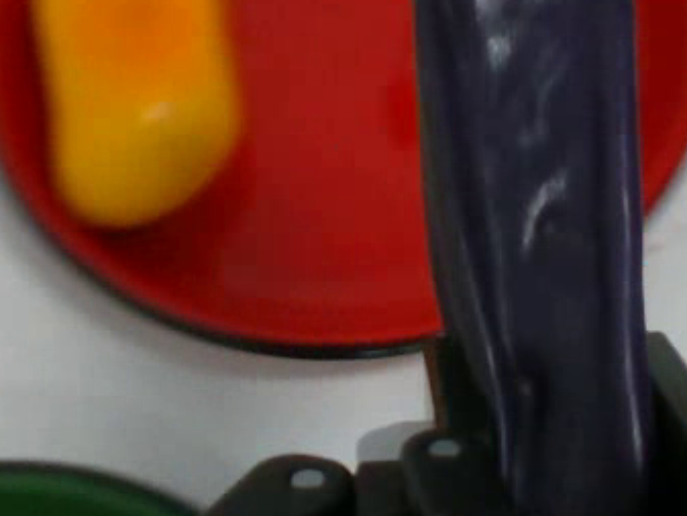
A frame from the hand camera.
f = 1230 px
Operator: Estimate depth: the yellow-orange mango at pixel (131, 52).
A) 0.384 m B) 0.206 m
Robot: A)
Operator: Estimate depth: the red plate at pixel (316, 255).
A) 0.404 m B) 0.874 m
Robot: A)
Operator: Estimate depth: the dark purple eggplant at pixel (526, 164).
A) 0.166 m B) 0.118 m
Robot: A)
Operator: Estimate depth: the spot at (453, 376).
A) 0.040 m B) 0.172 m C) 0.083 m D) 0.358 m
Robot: B)
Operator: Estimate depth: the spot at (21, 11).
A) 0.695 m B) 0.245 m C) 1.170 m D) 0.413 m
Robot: D)
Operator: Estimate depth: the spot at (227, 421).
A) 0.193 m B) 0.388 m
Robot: B)
